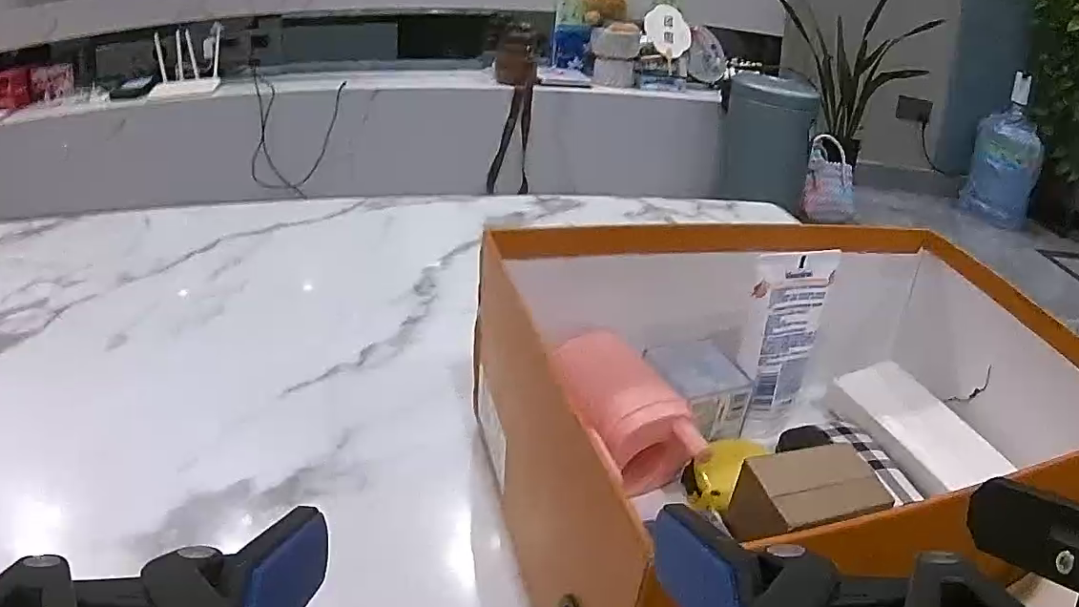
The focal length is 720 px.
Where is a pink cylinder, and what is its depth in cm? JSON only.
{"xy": [642, 429], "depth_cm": 31.9}
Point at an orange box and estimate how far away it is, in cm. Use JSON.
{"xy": [913, 300], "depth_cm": 40.9}
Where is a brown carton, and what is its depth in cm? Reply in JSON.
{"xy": [801, 489], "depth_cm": 26.7}
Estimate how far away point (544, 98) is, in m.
1.79
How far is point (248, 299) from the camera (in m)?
0.52
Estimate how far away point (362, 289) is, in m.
0.53
